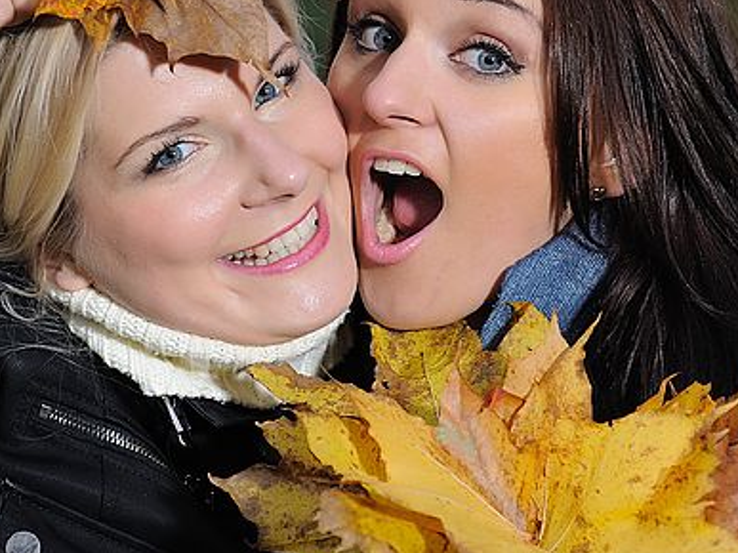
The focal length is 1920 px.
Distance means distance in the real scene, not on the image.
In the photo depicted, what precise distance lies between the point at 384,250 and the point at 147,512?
27.9 inches

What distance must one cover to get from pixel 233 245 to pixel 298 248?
5.5 inches

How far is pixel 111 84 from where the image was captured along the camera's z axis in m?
3.06

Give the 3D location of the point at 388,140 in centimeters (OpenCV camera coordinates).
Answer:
(3, -24, 340)

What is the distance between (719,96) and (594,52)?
28 cm

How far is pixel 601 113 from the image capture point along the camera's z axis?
3398 mm

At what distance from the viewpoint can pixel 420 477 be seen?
250cm

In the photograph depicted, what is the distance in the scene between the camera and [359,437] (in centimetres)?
258

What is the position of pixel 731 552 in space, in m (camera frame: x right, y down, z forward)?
(0.46, 0.35, 2.46)

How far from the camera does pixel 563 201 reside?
3.47 meters

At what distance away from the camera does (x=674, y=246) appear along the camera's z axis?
347cm

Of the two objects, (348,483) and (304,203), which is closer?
(348,483)

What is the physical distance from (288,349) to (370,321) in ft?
1.21

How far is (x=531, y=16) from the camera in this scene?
3376mm

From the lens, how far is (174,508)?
10.0ft

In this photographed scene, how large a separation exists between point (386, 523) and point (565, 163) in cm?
114

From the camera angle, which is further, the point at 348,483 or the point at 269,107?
the point at 269,107

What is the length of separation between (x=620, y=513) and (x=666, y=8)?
120 centimetres

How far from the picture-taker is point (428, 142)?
3.38 meters

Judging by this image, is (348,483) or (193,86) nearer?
(348,483)

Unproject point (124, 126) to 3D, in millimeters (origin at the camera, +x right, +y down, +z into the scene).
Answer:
(-392, -241, 3074)
